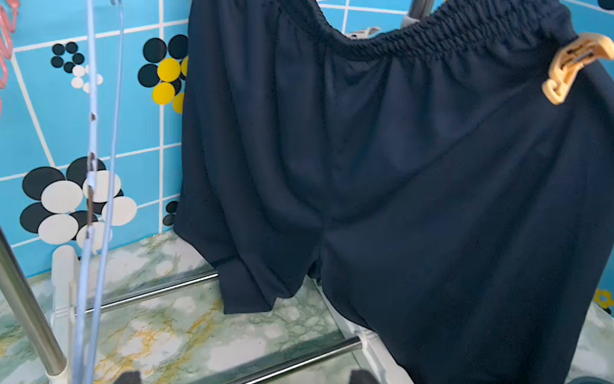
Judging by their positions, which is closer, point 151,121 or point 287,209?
point 287,209

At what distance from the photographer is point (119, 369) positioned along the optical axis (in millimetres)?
504

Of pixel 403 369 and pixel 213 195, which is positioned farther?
pixel 213 195

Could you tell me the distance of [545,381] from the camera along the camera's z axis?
0.395 m

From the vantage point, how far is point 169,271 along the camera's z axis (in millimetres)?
625

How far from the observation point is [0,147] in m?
0.442

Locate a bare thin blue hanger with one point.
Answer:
[93,87]

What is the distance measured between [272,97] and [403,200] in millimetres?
160

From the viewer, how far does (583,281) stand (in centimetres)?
33.9

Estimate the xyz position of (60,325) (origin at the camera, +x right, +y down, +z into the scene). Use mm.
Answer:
(-333, 169, 489)

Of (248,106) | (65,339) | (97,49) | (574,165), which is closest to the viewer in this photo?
(574,165)

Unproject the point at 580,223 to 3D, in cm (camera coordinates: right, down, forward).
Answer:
(19.1, 2.0, 32.7)

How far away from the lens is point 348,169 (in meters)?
0.408

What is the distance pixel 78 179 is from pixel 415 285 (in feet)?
1.524

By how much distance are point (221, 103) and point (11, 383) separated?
0.433 meters

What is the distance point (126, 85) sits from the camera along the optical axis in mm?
496

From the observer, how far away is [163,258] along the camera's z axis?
642mm

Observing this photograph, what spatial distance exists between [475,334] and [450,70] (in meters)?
0.244
